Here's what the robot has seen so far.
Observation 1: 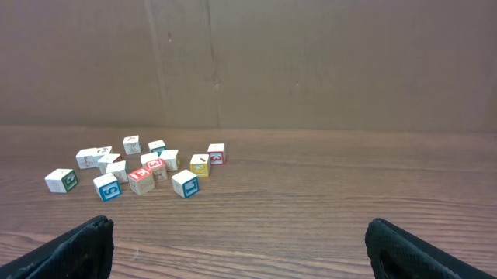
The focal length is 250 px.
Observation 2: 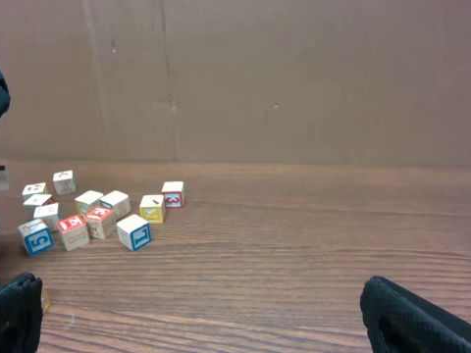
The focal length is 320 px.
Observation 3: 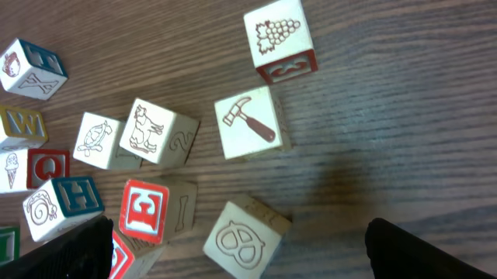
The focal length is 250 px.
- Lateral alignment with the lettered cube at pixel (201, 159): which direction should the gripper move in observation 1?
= left
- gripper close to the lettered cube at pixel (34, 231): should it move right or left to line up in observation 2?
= left
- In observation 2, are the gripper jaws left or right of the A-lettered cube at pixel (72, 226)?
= right
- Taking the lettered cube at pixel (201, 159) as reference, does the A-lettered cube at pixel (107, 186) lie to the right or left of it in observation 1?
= left
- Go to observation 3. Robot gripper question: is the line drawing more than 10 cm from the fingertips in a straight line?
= No
